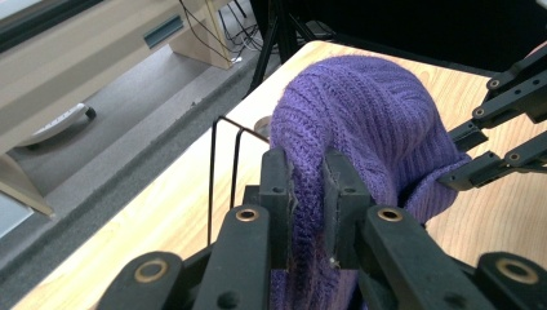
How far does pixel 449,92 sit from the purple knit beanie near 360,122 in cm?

38.3 cm.

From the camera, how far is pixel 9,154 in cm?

148.8 cm.

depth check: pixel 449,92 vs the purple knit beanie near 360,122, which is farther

Pixel 449,92.

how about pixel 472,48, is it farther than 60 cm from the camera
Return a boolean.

True

